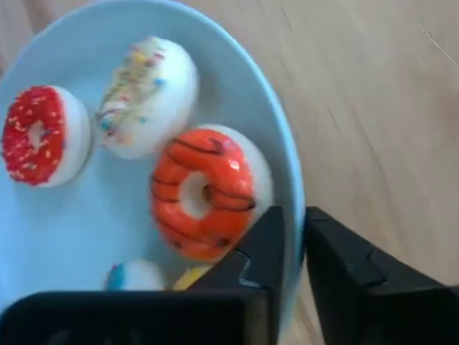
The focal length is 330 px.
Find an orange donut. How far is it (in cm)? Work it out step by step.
Position in the image: (202, 155)
Edge pixels: (204, 129), (204, 260)
Span in the image = 260 - 129 = 131 px
True span: about 4.6 cm
Depth = focal length * true span / span in the image = 330 * 4.6 / 131 = 11.6 cm
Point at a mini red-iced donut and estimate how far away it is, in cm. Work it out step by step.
Position in the image: (45, 141)
Edge pixels: (45, 86), (45, 185)
Span in the image = 185 - 86 = 99 px
True span: about 4.6 cm
Depth = focal length * true span / span in the image = 330 * 4.6 / 99 = 15.3 cm
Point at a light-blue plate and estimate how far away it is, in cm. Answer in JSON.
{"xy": [72, 228], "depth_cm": 16.1}
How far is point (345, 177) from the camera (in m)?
0.129
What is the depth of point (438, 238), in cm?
11.9
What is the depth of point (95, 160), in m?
0.156
